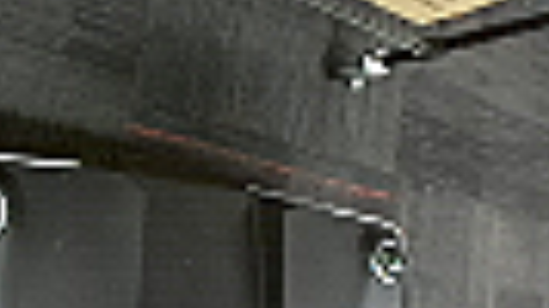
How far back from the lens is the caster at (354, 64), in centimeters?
I'd estimate 110.9 cm.
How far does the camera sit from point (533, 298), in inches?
Approximately 61.2 in.
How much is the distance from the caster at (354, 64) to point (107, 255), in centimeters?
My estimate is 70.3 cm.
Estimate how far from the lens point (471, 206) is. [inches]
55.8 in, roughly.
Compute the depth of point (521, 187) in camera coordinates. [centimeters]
It's about 155.9 cm away.
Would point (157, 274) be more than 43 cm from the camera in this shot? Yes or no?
yes
